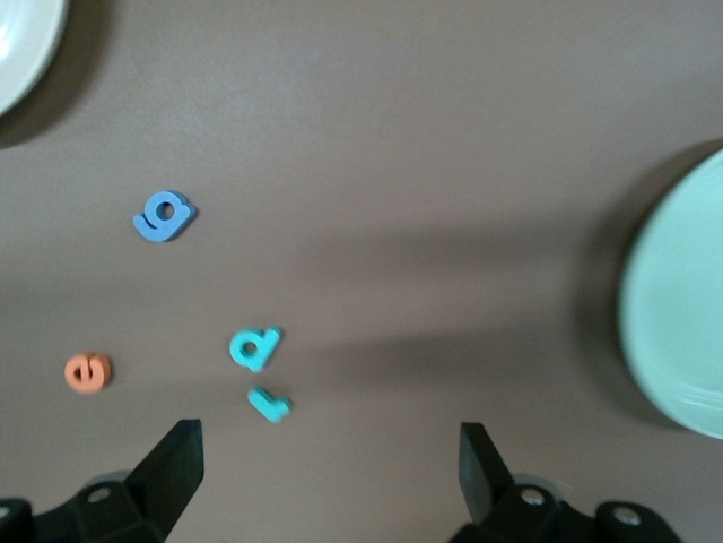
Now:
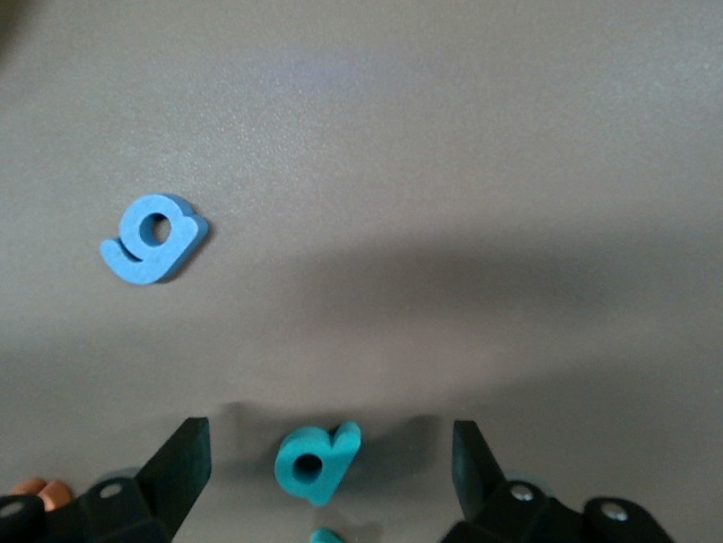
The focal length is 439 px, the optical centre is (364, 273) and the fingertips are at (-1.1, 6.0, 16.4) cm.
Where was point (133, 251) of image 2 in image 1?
[152, 222]
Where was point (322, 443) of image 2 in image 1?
[257, 336]
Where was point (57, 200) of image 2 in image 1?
[106, 189]
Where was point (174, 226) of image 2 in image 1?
[176, 210]
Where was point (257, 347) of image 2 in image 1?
[222, 280]
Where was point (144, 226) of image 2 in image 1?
[158, 209]
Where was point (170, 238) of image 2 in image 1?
[173, 216]
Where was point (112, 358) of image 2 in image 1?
[137, 283]
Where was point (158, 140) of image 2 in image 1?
[168, 158]
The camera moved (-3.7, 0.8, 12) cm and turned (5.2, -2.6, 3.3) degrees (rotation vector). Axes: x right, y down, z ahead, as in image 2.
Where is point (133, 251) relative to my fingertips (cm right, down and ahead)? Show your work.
In image 1: (152, 222)
Lens distortion: small
Without the rotation = (152, 222) rotated by (-5.2, 2.6, -3.3) degrees = (176, 274)
Parallax in x = 176 - 133 = 43 px
Pixels from centre = 176 - 364 = -188 px
Depth = (focal length * move right - pixels from centre * move ahead) / parallax = (439 * (-3.7) - (-188) * 12) / 43 = (-1624.3 - (-2256)) / 43 = 631.7 / 43 = 14.7 cm
Right of the camera = (x - centre x) * depth / focal length = (133 - 364) * 14.7 / 439 = -7.7 cm
Down from the camera = (y - centre y) * depth / focal length = (251 - 273) * 14.7 / 439 = -0.7 cm
Offset = (right, down, depth) - fingertips = (-7.7, -0.7, 14.7) - (-1.1, 6.0, 16.4) = (-6.6, -6.7, -1.7) cm
Between the fingers? no
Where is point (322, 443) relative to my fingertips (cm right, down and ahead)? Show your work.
In image 1: (257, 336)
Lens distortion: small
Without the rotation = (257, 336) rotated by (-5.2, 2.6, -3.3) degrees = (281, 382)
Parallax in y = 382 - 443 = -61 px
Pixels from centre = 382 - 273 = 109 px
Depth = (focal length * move down - pixels from centre * move ahead) / parallax = (439 * 0.8 - 109 * 12) / (-61) = (351.2 - 1308) / (-61) = -956.8 / (-61) = 15.7 cm
Right of the camera = (x - centre x) * depth / focal length = (322 - 364) * 15.7 / 439 = -1.5 cm
Down from the camera = (y - centre y) * depth / focal length = (443 - 273) * 15.7 / 439 = 6.1 cm
Offset = (right, down, depth) - fingertips = (-1.5, 6.1, 15.7) - (-1.1, 6.0, 16.4) = (-0.4, 0.1, -0.7) cm
Between the fingers? yes
